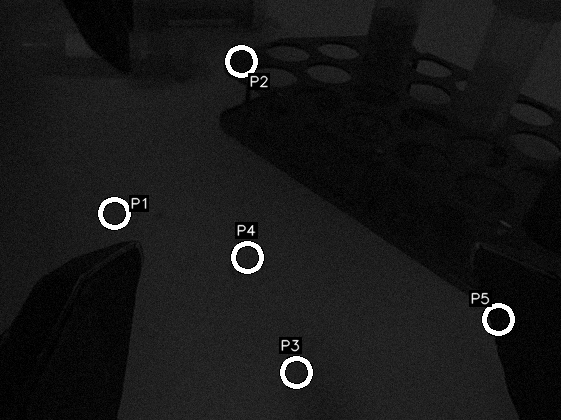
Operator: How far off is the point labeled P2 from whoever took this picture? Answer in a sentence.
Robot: The camera sees the point labeled P2 at a depth of 31.6 centimeters.
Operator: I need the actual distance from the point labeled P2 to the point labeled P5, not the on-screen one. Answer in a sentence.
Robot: Measured point to point, the point labeled P2 and the point labeled P5 are 25.8 centimeters apart.
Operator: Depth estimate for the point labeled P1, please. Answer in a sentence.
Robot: The range from the camera to the point labeled P1 is 25.8 centimeters.
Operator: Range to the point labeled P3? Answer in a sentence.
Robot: The point labeled P3 sits 20.4 centimeters from the camera.
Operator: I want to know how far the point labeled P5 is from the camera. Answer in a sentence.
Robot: The camera sees the point labeled P5 at a depth of 9.2 centimeters.
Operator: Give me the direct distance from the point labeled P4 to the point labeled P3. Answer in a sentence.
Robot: Taking depth into account, the point labeled P4 and the point labeled P3 are 6.5 centimeters apart.
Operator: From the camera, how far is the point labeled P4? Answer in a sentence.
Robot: The depth at the point labeled P4 is 24.9 centimeters.
